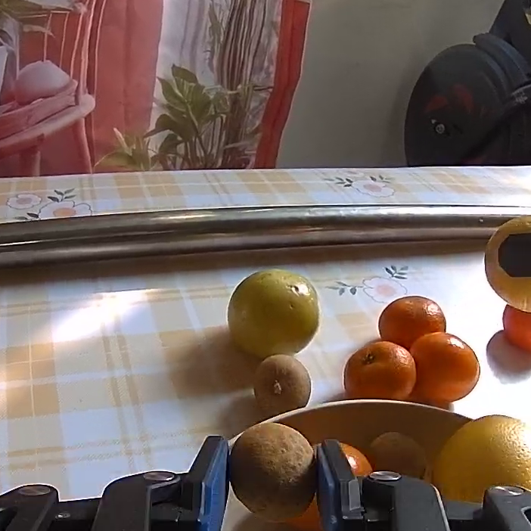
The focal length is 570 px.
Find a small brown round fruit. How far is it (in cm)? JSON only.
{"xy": [272, 475], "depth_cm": 13.1}
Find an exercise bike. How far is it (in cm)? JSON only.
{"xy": [487, 100], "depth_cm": 117.8}
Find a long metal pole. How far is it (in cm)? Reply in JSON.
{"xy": [302, 226], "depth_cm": 36.9}
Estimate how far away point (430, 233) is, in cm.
41.0
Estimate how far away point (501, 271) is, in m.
0.232
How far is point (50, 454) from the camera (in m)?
0.224
